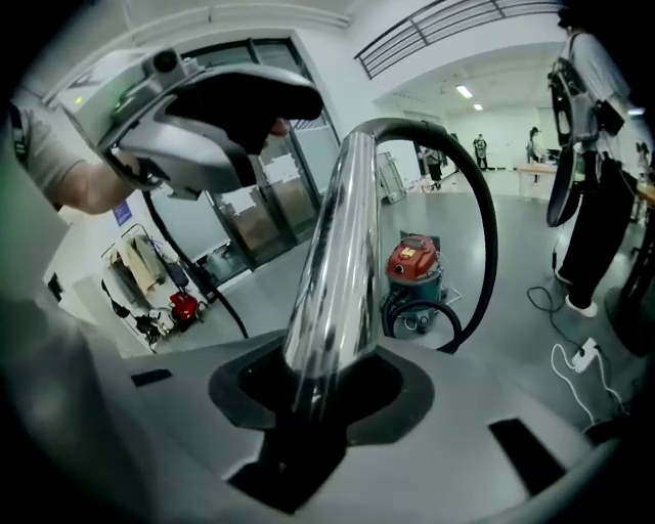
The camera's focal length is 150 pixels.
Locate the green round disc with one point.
Not visible.
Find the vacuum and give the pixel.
(416, 265)
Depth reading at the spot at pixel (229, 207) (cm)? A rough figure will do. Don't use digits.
Two hundred seventeen centimetres.
